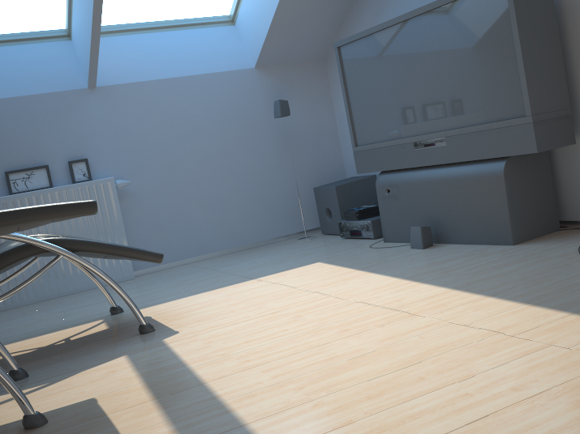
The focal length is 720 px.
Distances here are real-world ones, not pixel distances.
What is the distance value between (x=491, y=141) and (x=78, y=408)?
2590 mm

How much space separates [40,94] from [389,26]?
2667 millimetres

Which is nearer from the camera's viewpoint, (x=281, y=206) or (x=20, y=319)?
(x=20, y=319)

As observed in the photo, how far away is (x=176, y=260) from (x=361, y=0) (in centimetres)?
255

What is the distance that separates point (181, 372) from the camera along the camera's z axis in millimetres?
2701

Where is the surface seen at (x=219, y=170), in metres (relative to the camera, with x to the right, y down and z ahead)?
(-0.58, -0.39, 6.01)

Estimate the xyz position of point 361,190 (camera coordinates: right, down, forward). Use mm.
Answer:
(581, -215, 5826)

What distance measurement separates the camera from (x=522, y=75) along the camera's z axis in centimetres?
368

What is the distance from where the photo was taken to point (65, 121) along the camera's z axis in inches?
217

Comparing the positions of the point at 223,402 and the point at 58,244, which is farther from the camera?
the point at 58,244

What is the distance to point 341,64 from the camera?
5084 mm

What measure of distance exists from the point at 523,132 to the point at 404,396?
86.5 inches

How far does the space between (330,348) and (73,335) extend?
1.76 meters

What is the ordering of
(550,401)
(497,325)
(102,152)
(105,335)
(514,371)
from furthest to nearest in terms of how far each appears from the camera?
1. (102,152)
2. (105,335)
3. (497,325)
4. (514,371)
5. (550,401)

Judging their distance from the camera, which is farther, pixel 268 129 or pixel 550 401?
pixel 268 129

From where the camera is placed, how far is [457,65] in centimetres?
409

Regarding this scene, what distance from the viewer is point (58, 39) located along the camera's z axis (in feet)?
18.9

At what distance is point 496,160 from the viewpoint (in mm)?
3990

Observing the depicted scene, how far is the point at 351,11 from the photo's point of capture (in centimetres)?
584

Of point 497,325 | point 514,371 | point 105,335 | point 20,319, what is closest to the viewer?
point 514,371

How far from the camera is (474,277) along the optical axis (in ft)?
10.9

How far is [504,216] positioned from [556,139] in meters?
0.50

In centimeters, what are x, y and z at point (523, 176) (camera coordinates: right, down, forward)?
(131, -23, 398)
